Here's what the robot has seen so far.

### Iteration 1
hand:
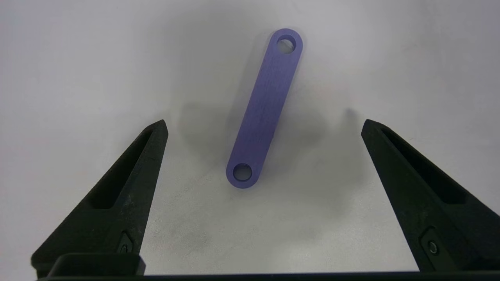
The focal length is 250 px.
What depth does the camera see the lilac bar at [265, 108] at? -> About 13.6 centimetres.

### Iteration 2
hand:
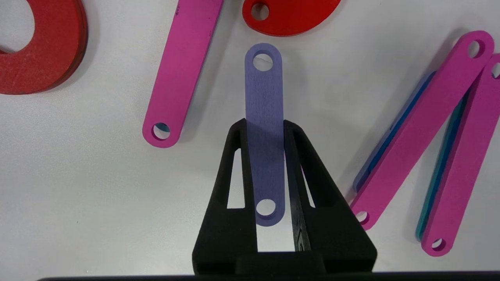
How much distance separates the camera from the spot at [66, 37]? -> About 12.2 centimetres.
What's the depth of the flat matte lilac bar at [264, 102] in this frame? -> About 12.0 centimetres.
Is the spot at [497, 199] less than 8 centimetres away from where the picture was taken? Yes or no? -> No.
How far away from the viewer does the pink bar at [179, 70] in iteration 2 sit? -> About 12.9 centimetres.

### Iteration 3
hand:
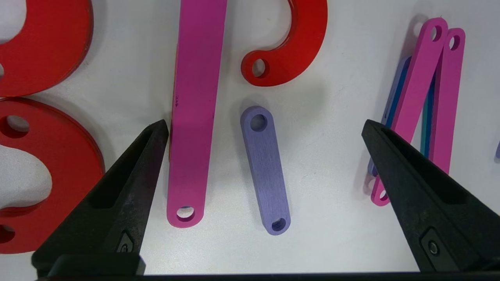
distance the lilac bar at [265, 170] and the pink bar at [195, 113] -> About 5.4 centimetres.
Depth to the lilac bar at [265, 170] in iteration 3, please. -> About 14.9 centimetres.
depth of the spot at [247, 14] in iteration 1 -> About 14.3 centimetres.
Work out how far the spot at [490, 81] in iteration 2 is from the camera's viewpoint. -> About 14.0 centimetres.
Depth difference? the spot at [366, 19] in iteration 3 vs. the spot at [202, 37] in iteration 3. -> About 3.5 centimetres.
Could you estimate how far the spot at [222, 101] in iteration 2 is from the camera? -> About 14.3 centimetres.
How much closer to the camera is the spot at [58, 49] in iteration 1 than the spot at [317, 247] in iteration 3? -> 5.2 centimetres.
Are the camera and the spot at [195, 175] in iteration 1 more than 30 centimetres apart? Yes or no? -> No.
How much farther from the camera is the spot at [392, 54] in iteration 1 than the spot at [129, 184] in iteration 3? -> 6.3 centimetres.
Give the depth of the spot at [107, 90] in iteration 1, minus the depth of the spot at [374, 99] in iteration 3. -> -3.0 centimetres.
